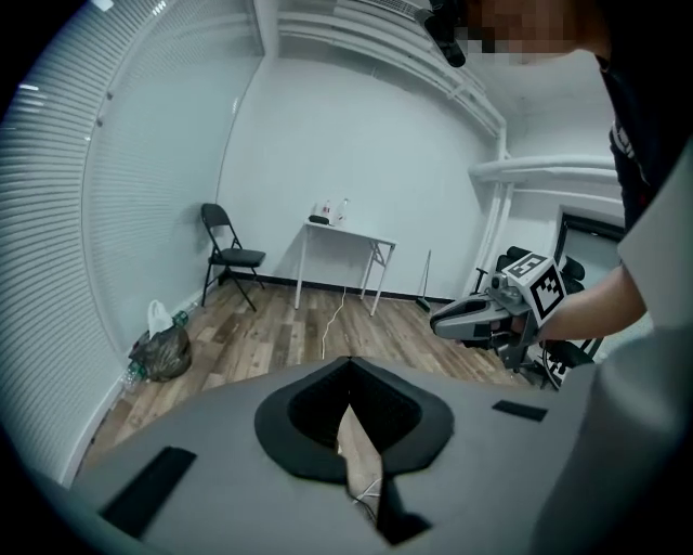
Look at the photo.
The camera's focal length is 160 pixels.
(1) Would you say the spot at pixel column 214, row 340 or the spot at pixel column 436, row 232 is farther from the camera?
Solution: the spot at pixel column 436, row 232
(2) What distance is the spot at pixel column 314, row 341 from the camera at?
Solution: 3.6 feet
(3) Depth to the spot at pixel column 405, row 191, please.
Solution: 5.7 feet
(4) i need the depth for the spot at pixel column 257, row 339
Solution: 3.1 feet
